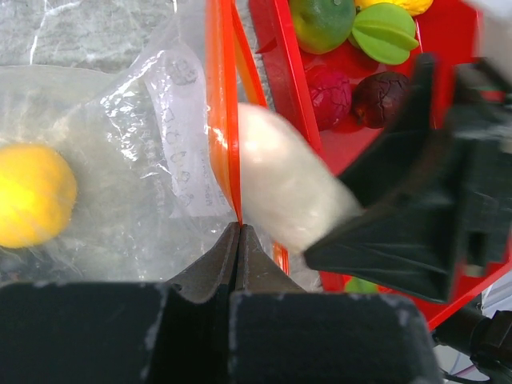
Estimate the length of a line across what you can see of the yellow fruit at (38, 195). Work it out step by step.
Real size: about 7.8 cm
Edge pixels: (38, 143), (38, 244)
Size in the image = 244 - 143 = 101 px
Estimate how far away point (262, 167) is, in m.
0.164
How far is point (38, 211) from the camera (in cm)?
21.4
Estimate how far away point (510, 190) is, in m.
0.126
